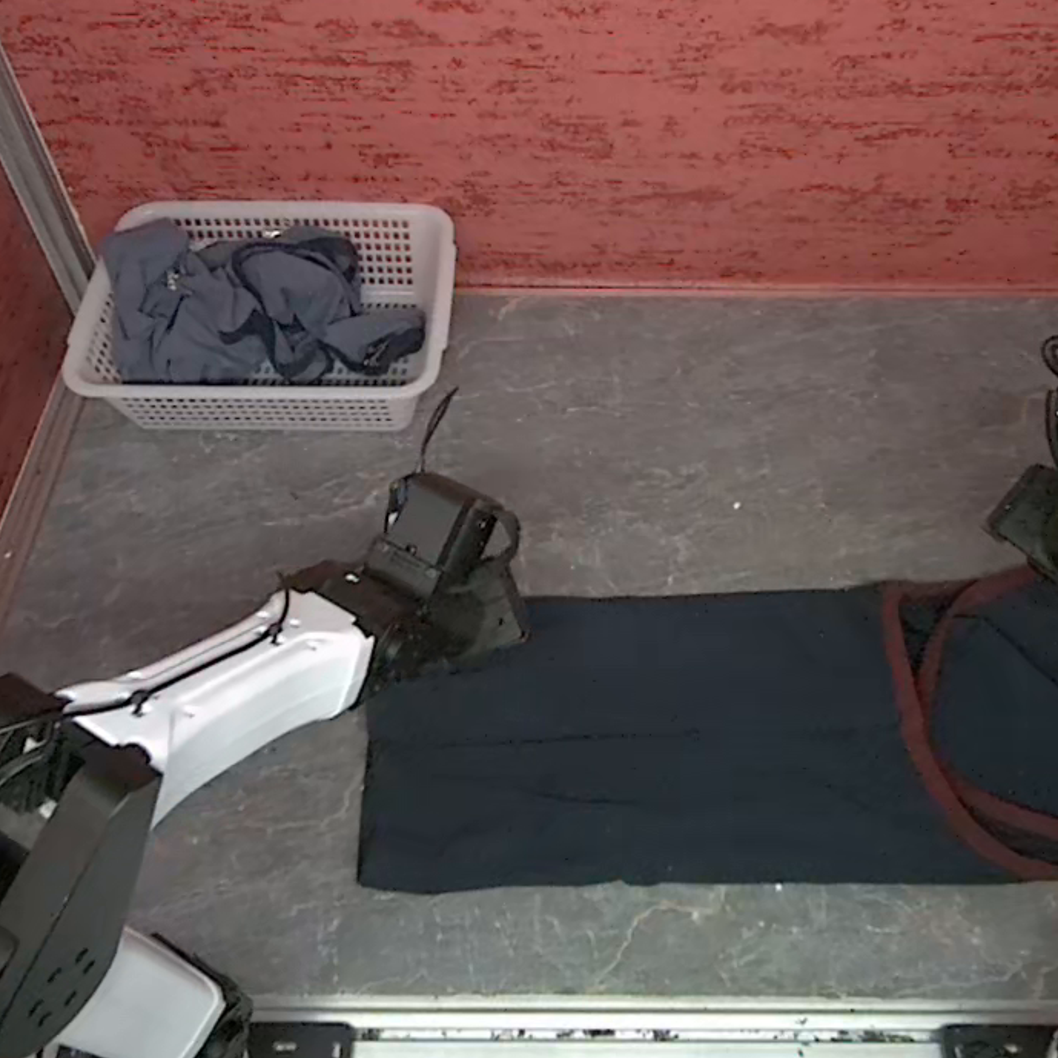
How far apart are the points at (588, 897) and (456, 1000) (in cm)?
11.7
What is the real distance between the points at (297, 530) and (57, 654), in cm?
22.5
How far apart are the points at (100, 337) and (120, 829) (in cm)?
73.5
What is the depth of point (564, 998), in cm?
79.9
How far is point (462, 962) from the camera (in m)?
0.81
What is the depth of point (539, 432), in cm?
112.4
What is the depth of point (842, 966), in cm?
80.9
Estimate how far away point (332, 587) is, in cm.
65.5
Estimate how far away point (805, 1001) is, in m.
0.80
